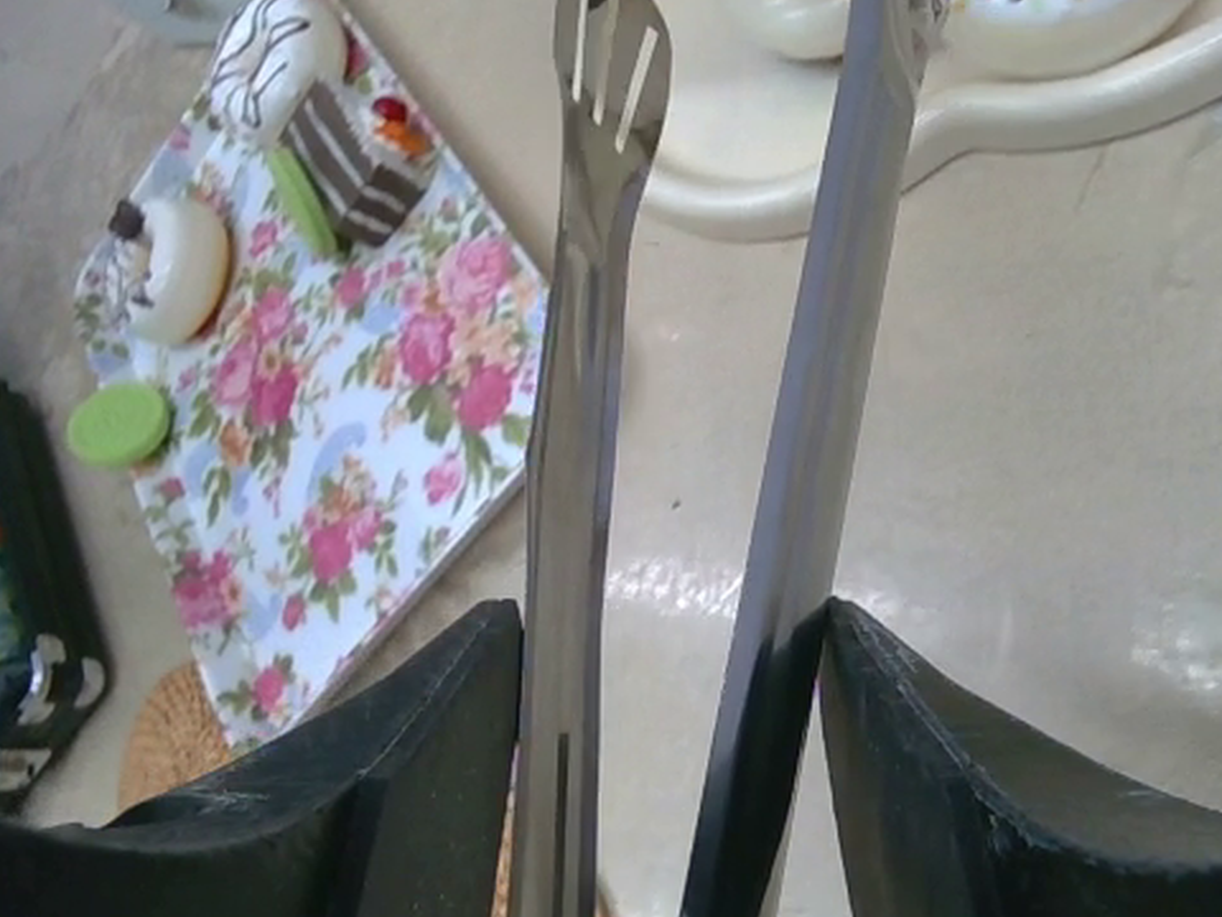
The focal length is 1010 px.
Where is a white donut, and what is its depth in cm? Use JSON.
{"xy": [283, 42], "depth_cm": 40.8}
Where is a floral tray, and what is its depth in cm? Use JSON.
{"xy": [350, 396], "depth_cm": 39.3}
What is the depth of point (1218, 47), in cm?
22.7
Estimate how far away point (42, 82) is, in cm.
60.9
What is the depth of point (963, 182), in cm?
27.2
